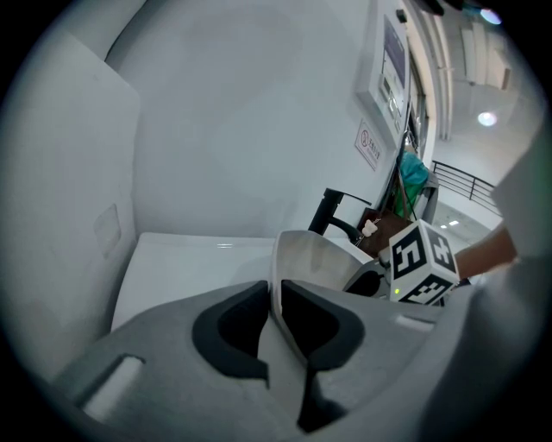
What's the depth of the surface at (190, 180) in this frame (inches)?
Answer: It's 8.2 inches away.
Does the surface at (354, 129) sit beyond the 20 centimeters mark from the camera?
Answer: yes
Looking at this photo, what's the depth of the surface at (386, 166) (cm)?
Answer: I'd say 55.0 centimeters.
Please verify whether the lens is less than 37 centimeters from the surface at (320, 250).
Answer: yes
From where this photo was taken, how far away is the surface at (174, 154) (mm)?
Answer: Somewhere near 175 millimeters.
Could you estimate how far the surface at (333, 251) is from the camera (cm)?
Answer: Roughly 27.4 centimeters.
